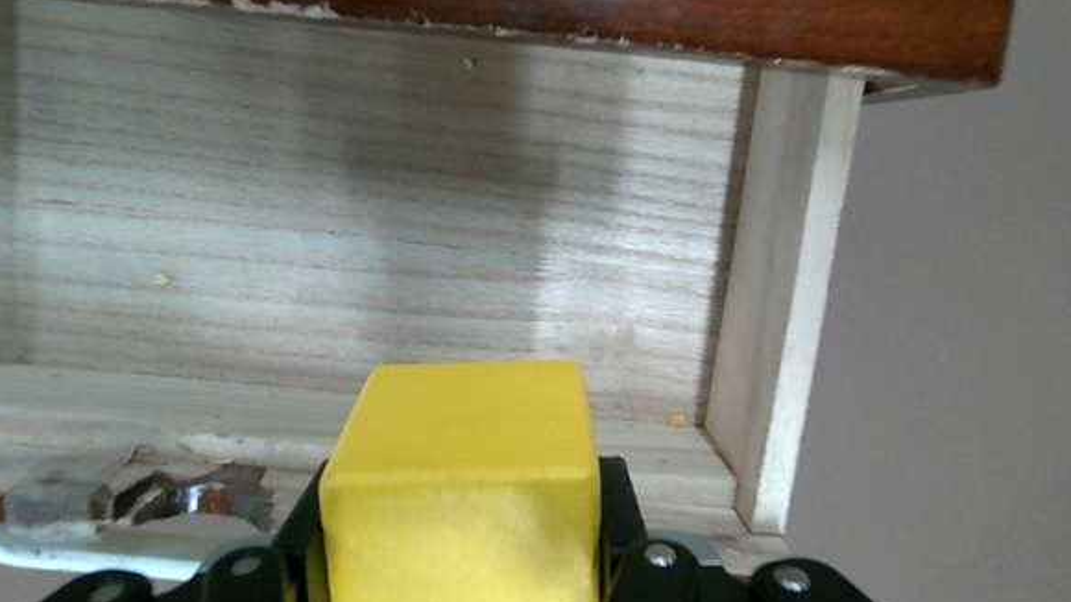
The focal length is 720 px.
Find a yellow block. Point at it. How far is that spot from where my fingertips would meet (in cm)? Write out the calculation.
Where the fingertips would meet: pixel (472, 492), depth ≈ 16.4 cm
Yellow block: pixel (460, 488), depth ≈ 12.3 cm
Forward = object depth - fingertip depth = 12.3 - 16.4 = -4.1 cm
Right of the fingertips ≈ 0.1 cm
Down from the fingertips ≈ -1.5 cm
Straight-line distance = √(forward² + right² + down²) = √((-4.1)² + 0.1² + (-1.5)²) = 4.4 cm
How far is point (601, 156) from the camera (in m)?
0.236
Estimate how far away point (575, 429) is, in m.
0.138
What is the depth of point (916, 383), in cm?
37.2
